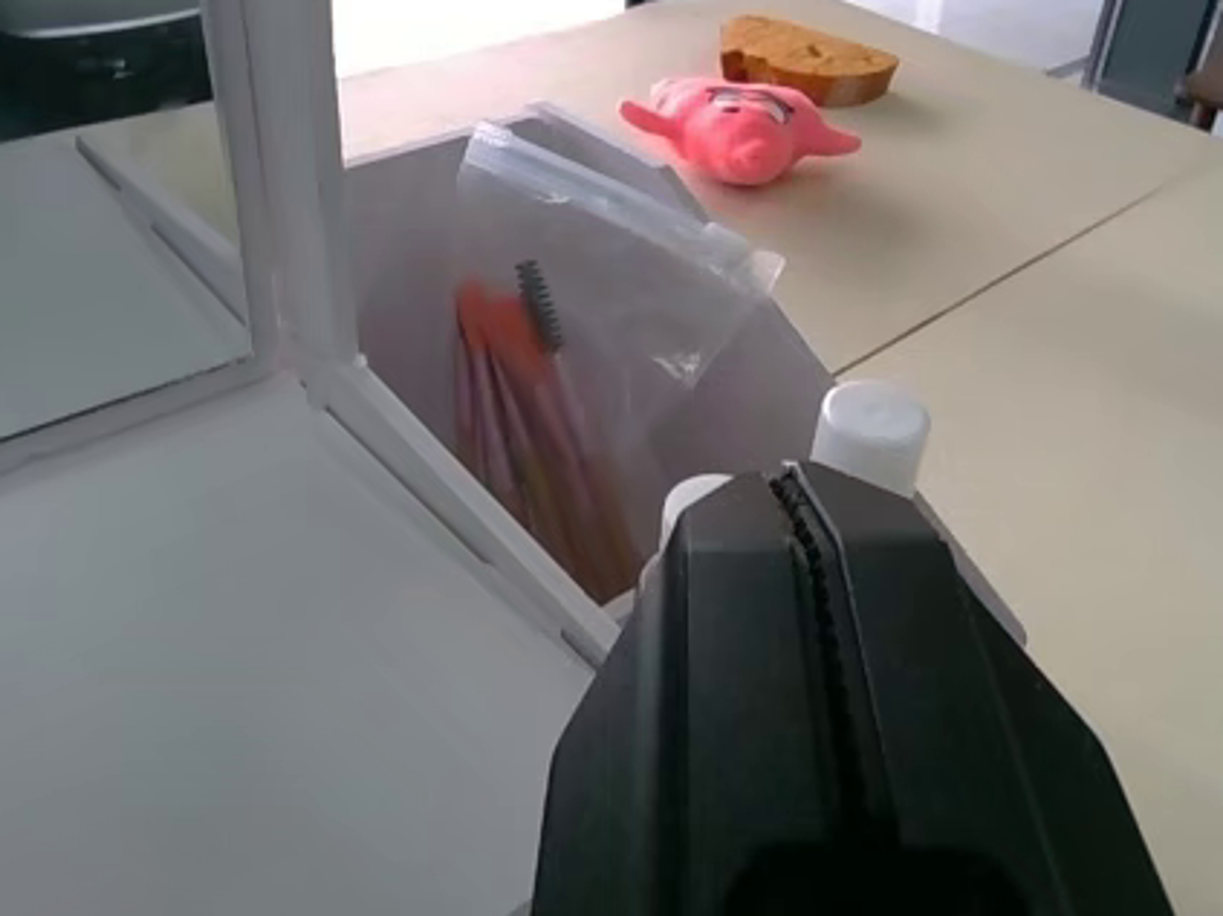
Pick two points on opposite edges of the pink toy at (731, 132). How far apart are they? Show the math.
Physical span ≈ 12.3 cm
Endpoints: (624, 120), (857, 147)
Span in pixels = √((857 − 624)² + (147 − 120)²) = 235 px
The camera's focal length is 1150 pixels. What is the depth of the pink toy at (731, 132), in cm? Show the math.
Distance from the camera = focal length × physical span / span in pixels = 1150 × 12.3 / 235 = 60.2 cm
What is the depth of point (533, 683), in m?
0.175
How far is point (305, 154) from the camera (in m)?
0.191
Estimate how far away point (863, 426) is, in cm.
23.5
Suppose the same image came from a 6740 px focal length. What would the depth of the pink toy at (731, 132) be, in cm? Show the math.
Distance from the camera = focal length × physical span / span in pixels = 6740 × 12.3 / 235 = 352.8 cm
